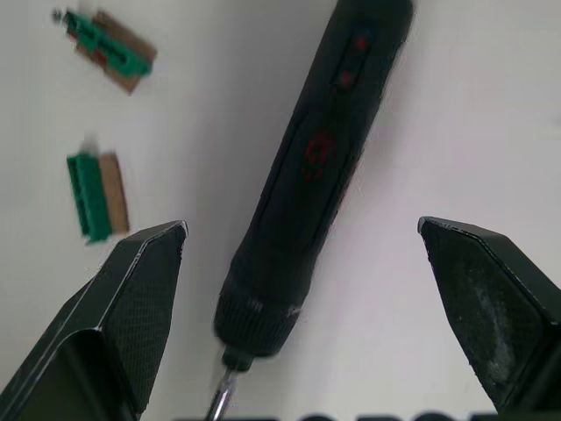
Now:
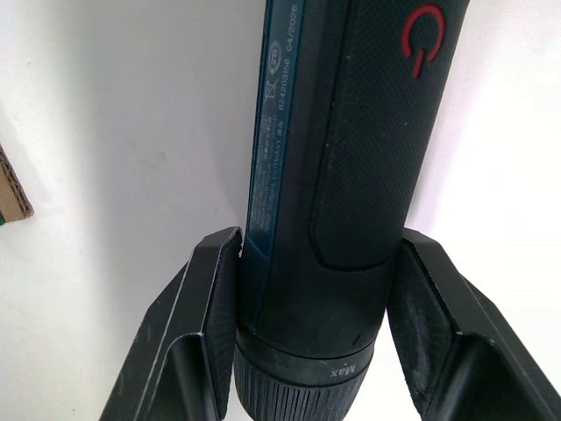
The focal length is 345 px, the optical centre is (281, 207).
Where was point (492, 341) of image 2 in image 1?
on the gripper
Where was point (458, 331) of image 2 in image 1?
on the gripper
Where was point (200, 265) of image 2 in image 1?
on the gripper
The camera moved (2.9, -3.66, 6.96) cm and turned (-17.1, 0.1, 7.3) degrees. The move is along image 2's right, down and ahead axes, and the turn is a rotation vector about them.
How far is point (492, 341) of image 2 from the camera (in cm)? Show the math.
Same point in image 1: it moves with the camera, so can't triangulate
Depth ~ 5.7 cm
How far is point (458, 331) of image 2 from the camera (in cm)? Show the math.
Same point in image 1: it moves with the camera, so can't triangulate
Depth ~ 5.9 cm
